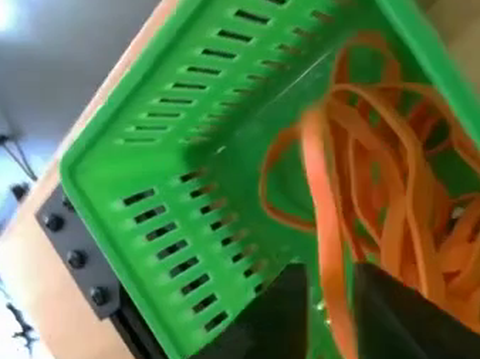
[request] In this picture, the black bracket near x=64, y=227 is left of the gripper or right?
[reply] Left
[request] What's the image-vertical offset of the green basket near x=219, y=87 from the gripper's line in the wrist camera?
[reply] Up 1.6 inches
[request] hmm, the green basket near x=219, y=87... left of my hand or right?
[reply] Left
[request] Is the gripper going to be short of the black bracket near x=64, y=227 even after moving 6.7 inches in the direction it points? Write 1 for yes and 0 for no.
[reply] 0
